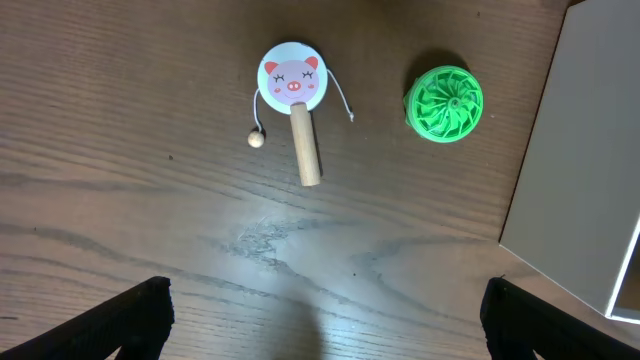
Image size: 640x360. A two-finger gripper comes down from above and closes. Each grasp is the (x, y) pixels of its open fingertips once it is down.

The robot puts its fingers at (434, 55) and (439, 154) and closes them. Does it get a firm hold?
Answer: Yes

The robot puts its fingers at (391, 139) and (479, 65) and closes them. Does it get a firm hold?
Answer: Yes

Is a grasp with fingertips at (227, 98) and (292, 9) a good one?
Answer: No

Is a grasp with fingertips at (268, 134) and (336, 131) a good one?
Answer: Yes

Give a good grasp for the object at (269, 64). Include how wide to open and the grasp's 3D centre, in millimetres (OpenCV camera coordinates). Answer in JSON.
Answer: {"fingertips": [[235, 96], [346, 111]], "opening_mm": 82, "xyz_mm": [-23, -56, 239]}

